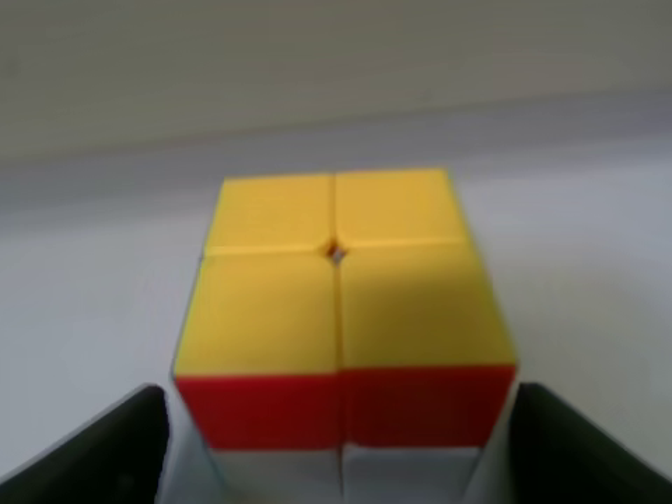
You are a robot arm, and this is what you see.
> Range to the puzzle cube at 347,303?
3.5 inches.
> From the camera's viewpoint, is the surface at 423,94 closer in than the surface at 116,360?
Nope.
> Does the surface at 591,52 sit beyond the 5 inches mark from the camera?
Yep.
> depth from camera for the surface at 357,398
3.2 inches.
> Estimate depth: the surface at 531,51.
9.2 inches.
